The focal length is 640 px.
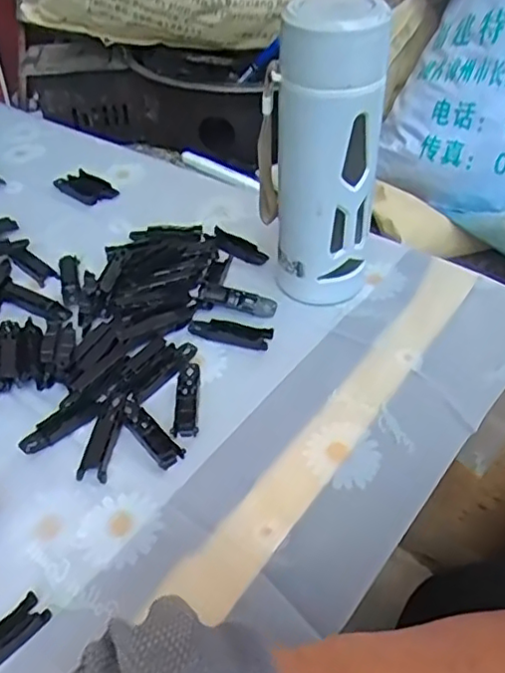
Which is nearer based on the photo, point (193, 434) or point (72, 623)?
point (72, 623)

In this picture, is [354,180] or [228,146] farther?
[228,146]

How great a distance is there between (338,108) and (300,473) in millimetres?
225

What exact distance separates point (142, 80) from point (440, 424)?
632 millimetres

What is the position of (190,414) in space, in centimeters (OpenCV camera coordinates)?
(-4.2, 5.3, 42.8)

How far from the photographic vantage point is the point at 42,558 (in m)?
0.361

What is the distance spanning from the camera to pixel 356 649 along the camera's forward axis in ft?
0.891

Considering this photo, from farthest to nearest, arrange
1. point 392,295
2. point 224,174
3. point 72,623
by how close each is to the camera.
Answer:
point 224,174 > point 392,295 > point 72,623

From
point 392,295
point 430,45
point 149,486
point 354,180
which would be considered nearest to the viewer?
point 149,486

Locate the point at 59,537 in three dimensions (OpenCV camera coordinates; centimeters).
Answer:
(-11.4, 11.8, 37.2)

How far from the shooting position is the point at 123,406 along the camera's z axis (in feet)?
1.415

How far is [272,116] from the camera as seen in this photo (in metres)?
0.443

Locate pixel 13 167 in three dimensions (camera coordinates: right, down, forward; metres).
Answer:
(-0.252, -0.178, 0.681)

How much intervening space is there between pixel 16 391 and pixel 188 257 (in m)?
0.179

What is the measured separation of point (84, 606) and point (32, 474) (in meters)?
0.099

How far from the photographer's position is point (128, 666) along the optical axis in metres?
0.218

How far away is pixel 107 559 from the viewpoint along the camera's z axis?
359mm

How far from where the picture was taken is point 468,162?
0.681 meters

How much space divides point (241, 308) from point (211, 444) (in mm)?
132

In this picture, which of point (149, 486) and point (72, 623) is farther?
point (149, 486)

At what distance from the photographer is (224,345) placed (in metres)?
0.474

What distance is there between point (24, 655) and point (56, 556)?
56 millimetres

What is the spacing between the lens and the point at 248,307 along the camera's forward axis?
0.503m
